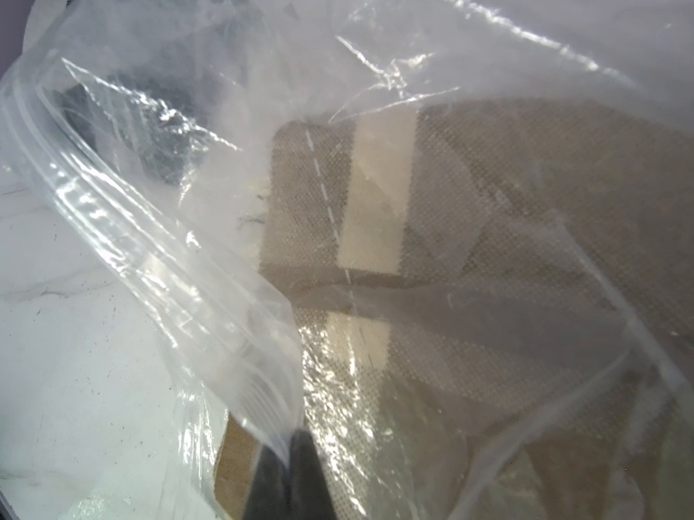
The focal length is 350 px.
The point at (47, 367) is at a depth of 33cm.
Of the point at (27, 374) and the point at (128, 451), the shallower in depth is the point at (128, 451).
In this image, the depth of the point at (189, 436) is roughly 27cm.
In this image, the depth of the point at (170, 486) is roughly 27cm.
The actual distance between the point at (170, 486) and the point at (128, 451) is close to 5cm.
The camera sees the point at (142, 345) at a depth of 30cm.
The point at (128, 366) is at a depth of 30cm.
